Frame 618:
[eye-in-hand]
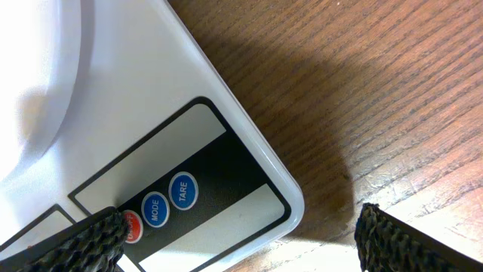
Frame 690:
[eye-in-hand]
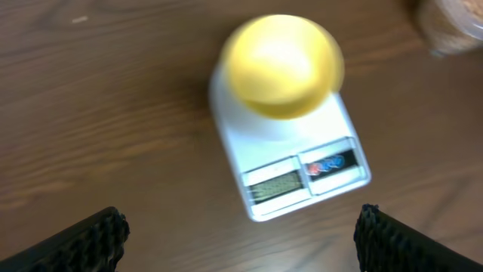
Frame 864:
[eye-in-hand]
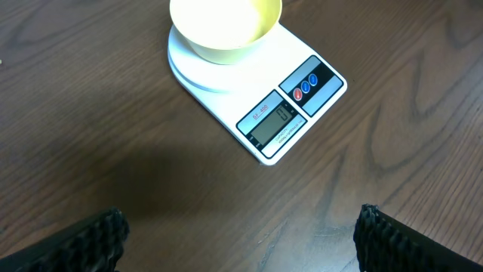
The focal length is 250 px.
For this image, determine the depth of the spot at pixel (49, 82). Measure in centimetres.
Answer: 31.7
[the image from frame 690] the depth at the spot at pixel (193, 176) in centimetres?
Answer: 31.2
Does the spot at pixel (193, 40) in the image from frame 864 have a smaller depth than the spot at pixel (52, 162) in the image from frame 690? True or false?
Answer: true
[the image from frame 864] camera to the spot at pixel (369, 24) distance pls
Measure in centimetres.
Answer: 35.8
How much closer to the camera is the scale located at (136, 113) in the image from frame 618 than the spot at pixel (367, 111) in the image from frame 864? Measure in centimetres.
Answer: 22.6
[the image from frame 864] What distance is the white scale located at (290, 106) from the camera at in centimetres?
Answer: 29.0
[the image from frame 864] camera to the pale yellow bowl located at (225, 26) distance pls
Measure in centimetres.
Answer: 29.3
